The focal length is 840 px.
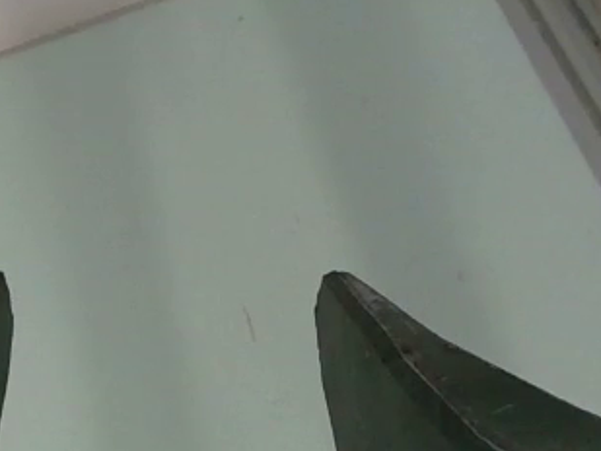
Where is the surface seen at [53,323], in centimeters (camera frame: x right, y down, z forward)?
(-18.0, 7.2, 59.2)

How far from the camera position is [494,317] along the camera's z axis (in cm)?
55.0

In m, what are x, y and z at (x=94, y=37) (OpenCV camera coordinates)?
(-0.184, -0.166, 0.718)

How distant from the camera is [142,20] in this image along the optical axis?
71.8 cm

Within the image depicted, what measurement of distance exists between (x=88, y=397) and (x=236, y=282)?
128 millimetres

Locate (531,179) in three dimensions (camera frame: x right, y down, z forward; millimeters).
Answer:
(151, -31, 590)

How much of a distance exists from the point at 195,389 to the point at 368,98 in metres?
0.252

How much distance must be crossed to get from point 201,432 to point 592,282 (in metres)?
0.261

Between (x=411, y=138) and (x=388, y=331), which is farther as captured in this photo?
(x=411, y=138)

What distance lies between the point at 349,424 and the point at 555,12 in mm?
600

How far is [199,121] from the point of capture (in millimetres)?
656

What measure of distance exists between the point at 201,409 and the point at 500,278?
0.687 ft

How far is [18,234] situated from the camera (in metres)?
0.633

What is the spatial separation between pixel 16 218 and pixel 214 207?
0.534ft

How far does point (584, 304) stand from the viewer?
546 millimetres

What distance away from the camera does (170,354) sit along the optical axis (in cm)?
56.9

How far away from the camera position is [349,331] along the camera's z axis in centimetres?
12.2

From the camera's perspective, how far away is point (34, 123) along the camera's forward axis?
26.93 inches

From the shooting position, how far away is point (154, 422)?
0.548 meters
